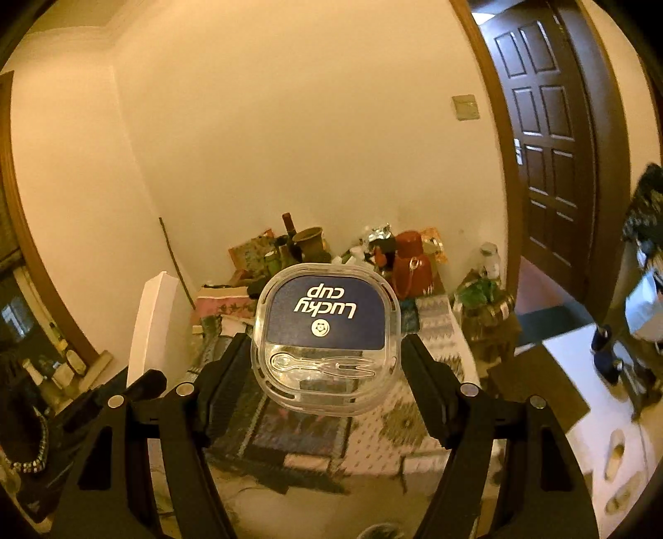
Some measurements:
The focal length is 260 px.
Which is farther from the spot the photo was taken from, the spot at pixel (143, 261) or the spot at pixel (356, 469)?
the spot at pixel (143, 261)

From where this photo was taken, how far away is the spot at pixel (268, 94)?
approximately 28.6 inches

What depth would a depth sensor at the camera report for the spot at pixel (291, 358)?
approximately 4.2 inches

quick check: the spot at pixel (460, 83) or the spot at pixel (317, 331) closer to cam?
the spot at pixel (317, 331)

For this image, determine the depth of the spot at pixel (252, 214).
approximately 38.9 inches

